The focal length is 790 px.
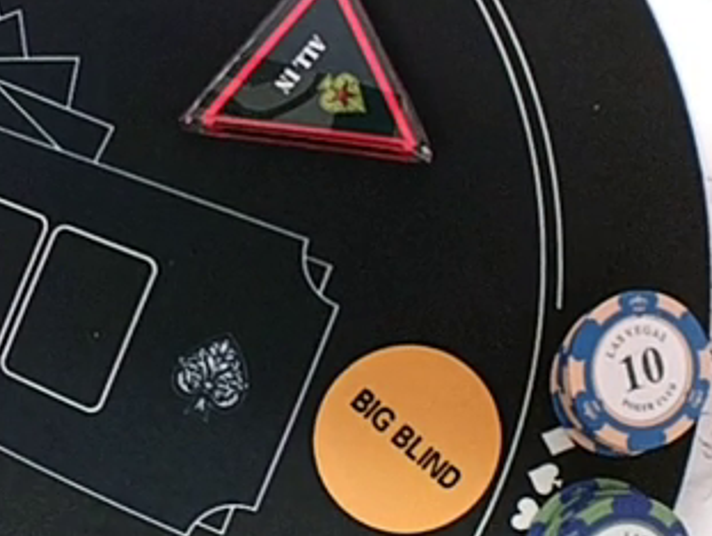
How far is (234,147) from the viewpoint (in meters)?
0.217

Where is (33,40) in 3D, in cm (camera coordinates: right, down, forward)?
(-9.9, -7.1, 22.3)

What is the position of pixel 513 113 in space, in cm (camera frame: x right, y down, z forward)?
(4.5, -4.3, 22.0)

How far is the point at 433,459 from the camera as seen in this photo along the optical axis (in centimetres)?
20.1

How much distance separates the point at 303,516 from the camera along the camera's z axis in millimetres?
202

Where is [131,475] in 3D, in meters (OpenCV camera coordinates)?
(-0.060, 0.057, 0.203)

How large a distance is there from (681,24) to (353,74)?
0.107m

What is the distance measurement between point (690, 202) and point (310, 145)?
0.111 m

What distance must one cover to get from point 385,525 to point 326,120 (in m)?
0.109

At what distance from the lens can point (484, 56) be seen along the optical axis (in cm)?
22.2

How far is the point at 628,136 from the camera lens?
8.61 inches

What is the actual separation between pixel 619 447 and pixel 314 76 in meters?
0.128

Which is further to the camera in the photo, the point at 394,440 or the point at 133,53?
the point at 133,53

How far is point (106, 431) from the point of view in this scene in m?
0.205

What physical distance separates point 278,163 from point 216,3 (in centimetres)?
5.4

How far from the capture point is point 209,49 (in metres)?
0.222

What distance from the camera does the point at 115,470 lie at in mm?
203

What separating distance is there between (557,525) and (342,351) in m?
0.072

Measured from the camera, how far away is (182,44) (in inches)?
8.76
